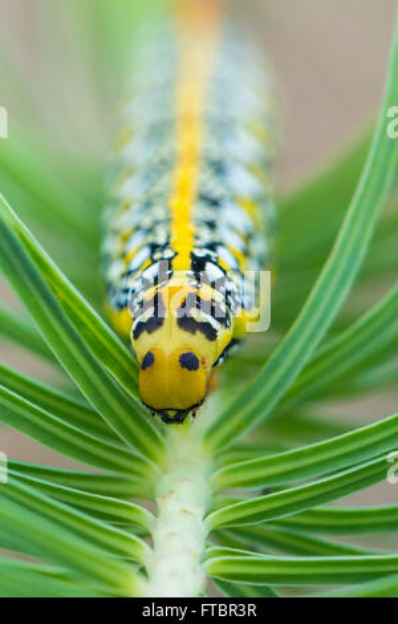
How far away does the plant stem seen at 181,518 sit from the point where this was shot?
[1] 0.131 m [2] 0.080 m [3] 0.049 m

2

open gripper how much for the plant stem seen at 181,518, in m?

0.003 m

